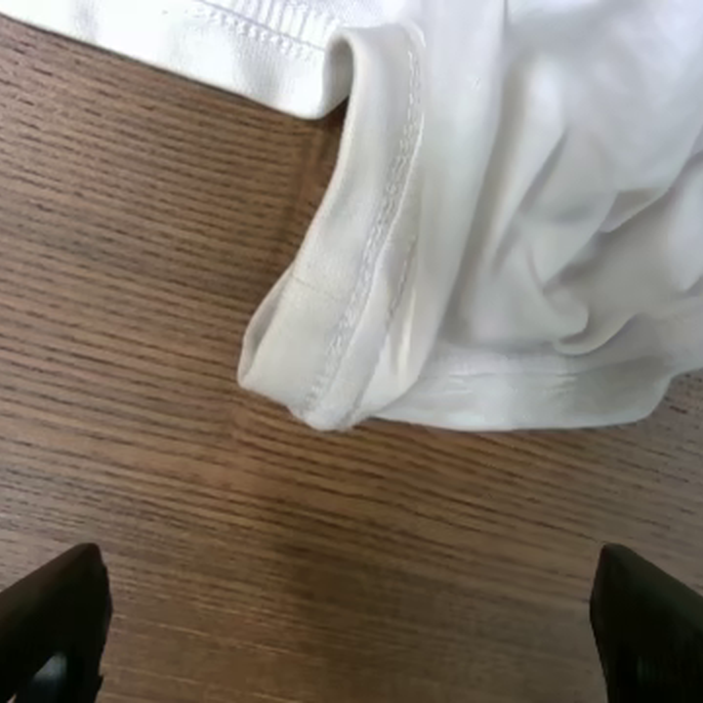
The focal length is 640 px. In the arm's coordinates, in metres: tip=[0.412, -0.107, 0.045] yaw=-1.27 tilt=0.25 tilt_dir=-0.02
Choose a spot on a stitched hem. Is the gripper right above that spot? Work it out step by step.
Stitched hem: pixel (338, 323)
Where the gripper would land: (333, 442)
Gap right in the image ≈ 0.001 m
Gap up in the image ≈ 0.029 m
Image right, in the arm's axes = (cos(yaw), sin(yaw)) = (cos(-1.27), sin(-1.27)) = (0.296, -0.955)
Image up, in the arm's axes = (-sin(yaw), cos(yaw)) = (0.955, 0.296)
Move = gap right * image right + gap up * image up = 0.001 * (0.296, -0.955) + 0.029 * (0.955, 0.296) = (0.028, 0.008) m
Target = tip + move = (0.412, -0.107) + (0.028, 0.008) = (0.440, -0.099) m
Length of the move = sqrt(0.028^2 + 0.008^2) = 0.029 m
Lined up (within 0.02 m)? 0.029 >= 0.02, so no
